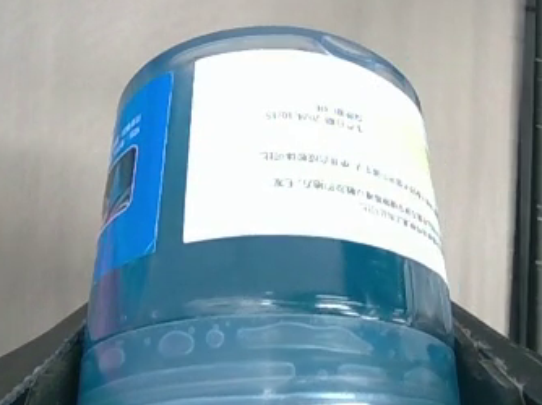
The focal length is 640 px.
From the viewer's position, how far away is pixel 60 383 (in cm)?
9.8

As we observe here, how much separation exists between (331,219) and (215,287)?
0.064ft

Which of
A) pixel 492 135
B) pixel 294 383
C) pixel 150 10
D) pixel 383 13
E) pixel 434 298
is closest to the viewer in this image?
pixel 294 383

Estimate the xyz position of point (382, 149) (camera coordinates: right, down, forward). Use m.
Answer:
(0.018, -0.009, 0.104)

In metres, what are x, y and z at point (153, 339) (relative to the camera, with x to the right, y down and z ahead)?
(-0.016, 0.019, 0.087)

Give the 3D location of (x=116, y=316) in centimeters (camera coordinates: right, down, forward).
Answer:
(-2.3, 1.7, 9.5)

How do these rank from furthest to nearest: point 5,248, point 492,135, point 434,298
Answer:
1. point 492,135
2. point 5,248
3. point 434,298

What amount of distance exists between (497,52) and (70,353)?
37.4 centimetres

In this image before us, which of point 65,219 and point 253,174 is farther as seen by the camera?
point 65,219

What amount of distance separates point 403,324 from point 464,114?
32.8cm

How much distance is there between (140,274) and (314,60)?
0.045 metres

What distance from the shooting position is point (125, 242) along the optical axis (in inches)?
3.93

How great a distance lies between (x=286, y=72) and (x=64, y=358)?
0.058 m

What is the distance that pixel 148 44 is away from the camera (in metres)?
0.310

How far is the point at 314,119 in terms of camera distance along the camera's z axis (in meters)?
0.100

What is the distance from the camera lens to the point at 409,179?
0.351ft

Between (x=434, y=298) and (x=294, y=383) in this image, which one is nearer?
(x=294, y=383)

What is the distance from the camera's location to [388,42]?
372 millimetres

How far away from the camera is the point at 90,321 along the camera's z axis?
0.104m

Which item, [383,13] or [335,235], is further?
[383,13]

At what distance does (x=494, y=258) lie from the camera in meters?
0.400

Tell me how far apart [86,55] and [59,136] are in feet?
0.132

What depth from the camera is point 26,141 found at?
285mm
